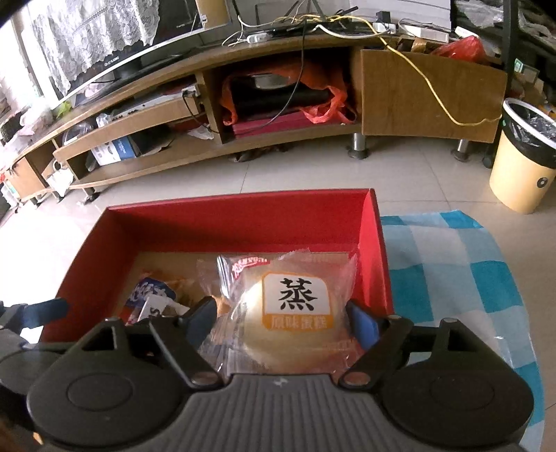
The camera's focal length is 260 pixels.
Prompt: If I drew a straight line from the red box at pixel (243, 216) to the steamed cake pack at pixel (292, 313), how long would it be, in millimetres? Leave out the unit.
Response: 136

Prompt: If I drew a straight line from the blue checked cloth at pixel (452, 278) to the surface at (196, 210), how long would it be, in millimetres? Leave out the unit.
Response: 245

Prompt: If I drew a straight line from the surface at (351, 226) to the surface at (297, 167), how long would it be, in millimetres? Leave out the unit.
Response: 592

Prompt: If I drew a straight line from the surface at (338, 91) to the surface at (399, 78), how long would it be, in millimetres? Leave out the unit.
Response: 170

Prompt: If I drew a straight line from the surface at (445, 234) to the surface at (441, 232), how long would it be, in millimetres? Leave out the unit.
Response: 5

